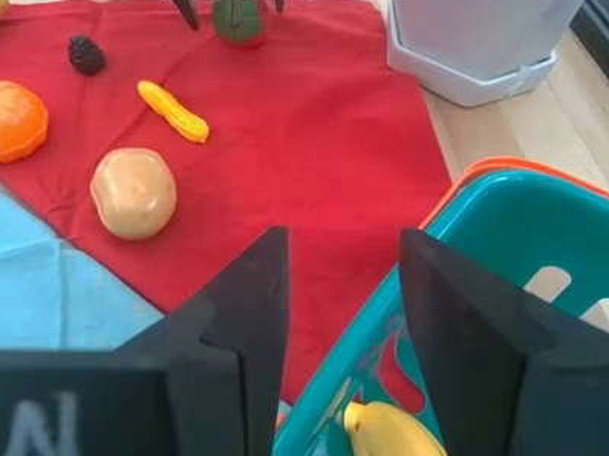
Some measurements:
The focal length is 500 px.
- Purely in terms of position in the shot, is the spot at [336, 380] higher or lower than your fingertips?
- lower
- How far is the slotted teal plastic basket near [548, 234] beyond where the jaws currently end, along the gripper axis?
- 95 millimeters
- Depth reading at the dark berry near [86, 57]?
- 342 millimeters
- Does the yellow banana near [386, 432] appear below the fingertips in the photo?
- yes
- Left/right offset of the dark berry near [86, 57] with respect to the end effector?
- 152 millimeters left
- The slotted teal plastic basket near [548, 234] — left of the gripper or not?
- no
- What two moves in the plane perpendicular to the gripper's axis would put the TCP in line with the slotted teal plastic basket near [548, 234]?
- 100 millimeters right, 42 millimeters down
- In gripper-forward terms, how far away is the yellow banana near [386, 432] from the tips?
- 54 millimeters
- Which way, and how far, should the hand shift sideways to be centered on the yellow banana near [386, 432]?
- 28 millimeters right
